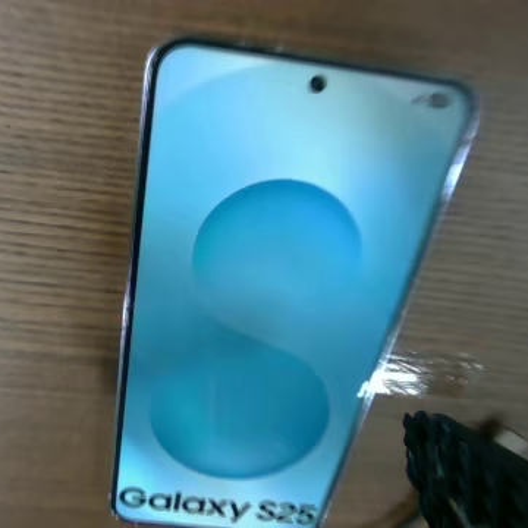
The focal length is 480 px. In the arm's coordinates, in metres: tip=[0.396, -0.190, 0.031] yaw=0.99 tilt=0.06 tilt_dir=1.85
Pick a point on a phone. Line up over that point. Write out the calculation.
Phone: pixel (304, 148)
Where the gripper would land: (190, 344)
Gap right in the image ≈ 0.025 m
Gap up in the image ≈ 0.051 m
Image right, in the arm's axes = (cos(yaw), sin(yaw)) = (cos(0.99), sin(0.99)) = (0.549, 0.836)
Image up, in the arm's axes = (-sin(yaw), cos(yaw)) = (-0.836, 0.549)
Move = gap right · image right + gap up · image up = 0.025 · (0.549, 0.836) + 0.051 · (-0.836, 0.549) = (-0.029, 0.049) m
Target = tip + move = (0.396, -0.190) + (-0.029, 0.049) = (0.367, -0.141) m
Distance to move = √((-0.029)² + 0.049²) = 0.057 m
Lined up to begin with (within 0.02 m)? 0.057 ≥ 0.02, so no
